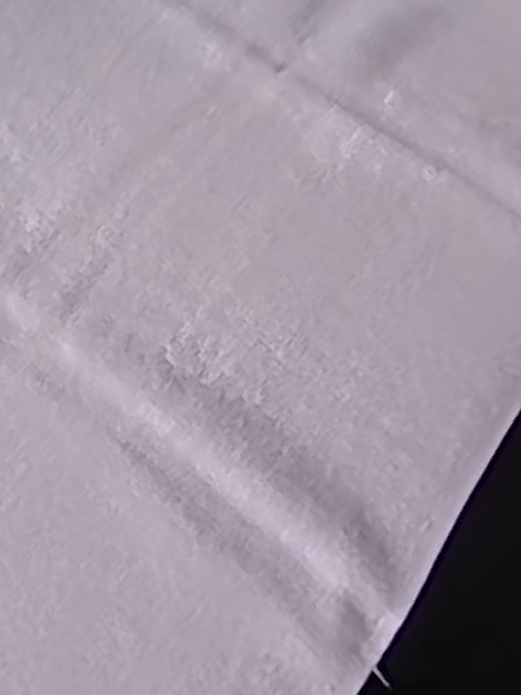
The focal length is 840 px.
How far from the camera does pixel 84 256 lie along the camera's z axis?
349 mm

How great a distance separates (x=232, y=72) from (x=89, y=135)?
2.87 inches

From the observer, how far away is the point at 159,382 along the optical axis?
340 mm

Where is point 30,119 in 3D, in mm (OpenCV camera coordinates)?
(-104, -103, 361)

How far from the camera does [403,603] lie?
1.094 ft

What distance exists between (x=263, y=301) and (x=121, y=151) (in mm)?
91

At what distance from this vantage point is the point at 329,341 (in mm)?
353

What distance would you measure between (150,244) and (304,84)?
4.12 inches

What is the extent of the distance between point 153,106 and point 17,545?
0.190 metres

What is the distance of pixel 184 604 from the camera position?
32.3cm

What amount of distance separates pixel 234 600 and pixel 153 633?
0.100ft

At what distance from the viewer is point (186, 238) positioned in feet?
1.166

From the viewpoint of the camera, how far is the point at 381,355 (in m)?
0.353

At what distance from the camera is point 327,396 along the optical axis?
0.348m

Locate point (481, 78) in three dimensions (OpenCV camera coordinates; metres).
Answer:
(0.102, -0.125, 0.387)

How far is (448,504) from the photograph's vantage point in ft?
1.132

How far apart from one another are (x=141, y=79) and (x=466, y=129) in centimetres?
14.9

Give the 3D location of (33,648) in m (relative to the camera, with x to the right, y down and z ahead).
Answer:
(-0.081, 0.101, 0.314)
